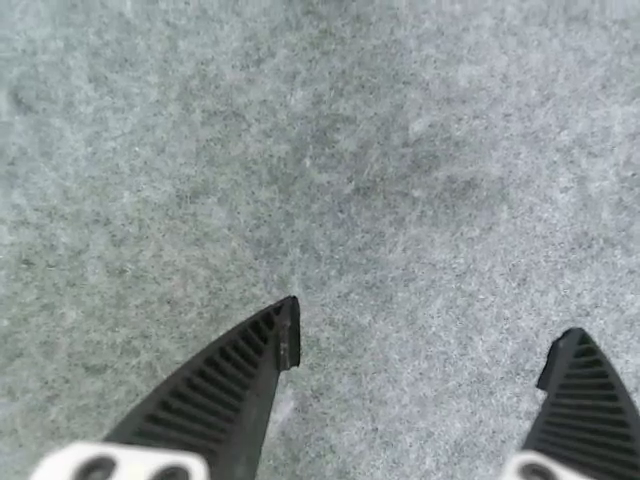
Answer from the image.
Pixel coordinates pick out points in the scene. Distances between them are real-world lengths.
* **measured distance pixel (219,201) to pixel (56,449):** 108 mm
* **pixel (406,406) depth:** 173 mm
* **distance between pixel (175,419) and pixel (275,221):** 94 mm
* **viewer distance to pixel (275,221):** 170 mm
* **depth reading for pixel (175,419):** 85 mm
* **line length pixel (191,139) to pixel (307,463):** 129 mm
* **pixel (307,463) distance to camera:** 171 mm
